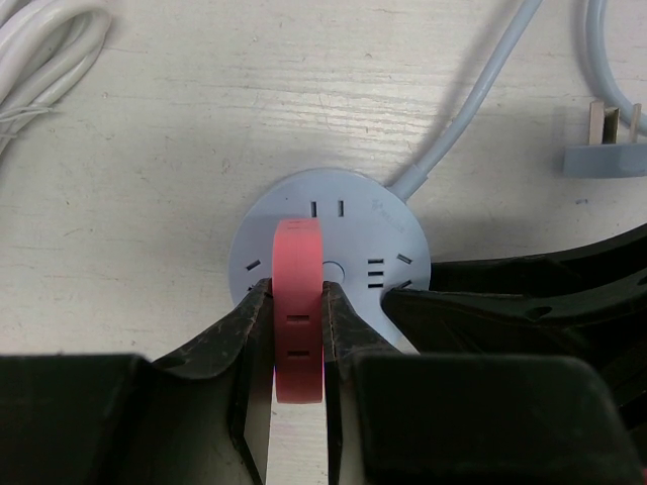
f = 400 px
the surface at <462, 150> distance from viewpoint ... 211mm
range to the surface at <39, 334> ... 232mm
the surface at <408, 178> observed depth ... 213mm
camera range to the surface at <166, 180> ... 212mm
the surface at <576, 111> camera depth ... 207mm
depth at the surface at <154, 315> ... 230mm
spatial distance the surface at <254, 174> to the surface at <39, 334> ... 160mm
